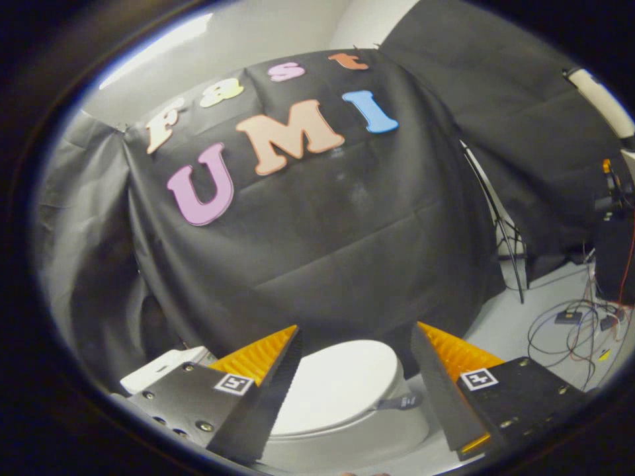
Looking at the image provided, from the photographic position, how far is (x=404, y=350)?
2.302ft

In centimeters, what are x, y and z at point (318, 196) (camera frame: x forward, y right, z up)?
(76.0, 0.0, 17.1)

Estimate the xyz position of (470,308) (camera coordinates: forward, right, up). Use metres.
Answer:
(0.715, 0.645, -0.351)

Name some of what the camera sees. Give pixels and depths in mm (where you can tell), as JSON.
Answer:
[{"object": "pale floor", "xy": [510, 330], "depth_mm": 498}, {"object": "toilet", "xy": [353, 422]}]

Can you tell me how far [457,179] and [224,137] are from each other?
101.3 centimetres

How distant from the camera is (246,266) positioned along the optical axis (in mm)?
754

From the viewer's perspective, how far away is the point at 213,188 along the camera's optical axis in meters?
0.779

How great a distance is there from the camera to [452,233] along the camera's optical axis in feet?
2.377

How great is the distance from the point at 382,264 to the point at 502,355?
0.619 metres

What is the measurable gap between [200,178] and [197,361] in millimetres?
751

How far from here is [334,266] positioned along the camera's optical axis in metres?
0.737

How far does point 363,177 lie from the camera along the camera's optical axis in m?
0.764

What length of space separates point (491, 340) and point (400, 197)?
75.8 cm

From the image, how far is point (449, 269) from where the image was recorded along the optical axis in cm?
71.7

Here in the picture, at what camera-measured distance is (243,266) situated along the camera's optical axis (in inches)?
29.71
